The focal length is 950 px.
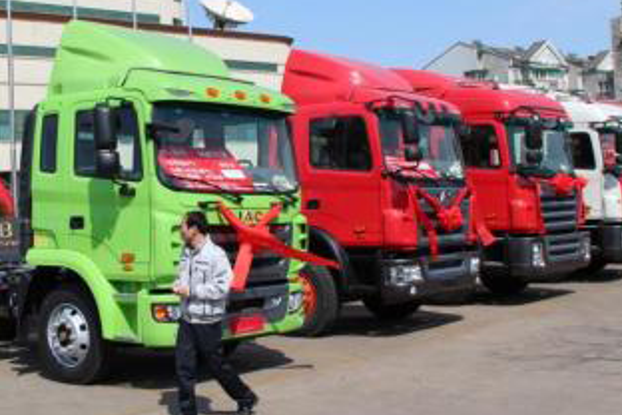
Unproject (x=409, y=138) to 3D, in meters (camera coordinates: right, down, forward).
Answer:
(1.19, -0.84, 11.74)

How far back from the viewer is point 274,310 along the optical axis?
29.7 feet

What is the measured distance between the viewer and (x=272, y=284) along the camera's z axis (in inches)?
359

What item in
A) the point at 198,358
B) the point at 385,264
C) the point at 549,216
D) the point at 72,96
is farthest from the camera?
the point at 549,216

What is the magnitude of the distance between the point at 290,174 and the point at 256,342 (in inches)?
118

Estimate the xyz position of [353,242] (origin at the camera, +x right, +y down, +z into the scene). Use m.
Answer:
(0.52, 0.43, 11.94)

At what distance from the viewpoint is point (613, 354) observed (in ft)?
33.2

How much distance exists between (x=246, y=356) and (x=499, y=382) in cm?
300

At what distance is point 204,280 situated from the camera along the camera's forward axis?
7.37 metres

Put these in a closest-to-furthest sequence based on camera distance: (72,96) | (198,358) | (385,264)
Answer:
(198,358), (72,96), (385,264)

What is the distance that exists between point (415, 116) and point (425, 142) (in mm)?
474

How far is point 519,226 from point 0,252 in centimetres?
736

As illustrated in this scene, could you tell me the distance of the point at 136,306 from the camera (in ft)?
27.4

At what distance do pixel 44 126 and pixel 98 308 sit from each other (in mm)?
2037

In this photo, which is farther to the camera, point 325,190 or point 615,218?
point 615,218

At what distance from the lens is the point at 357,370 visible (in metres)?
9.71

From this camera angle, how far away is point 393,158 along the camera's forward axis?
39.0 feet

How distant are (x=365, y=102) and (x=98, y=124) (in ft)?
15.3

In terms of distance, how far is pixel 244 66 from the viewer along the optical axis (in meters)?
68.6

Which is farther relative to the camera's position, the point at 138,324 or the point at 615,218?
the point at 615,218

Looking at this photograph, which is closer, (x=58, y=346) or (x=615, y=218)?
(x=58, y=346)

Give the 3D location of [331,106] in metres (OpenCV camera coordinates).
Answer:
(0.26, -1.30, 12.32)

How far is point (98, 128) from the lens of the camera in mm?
8081
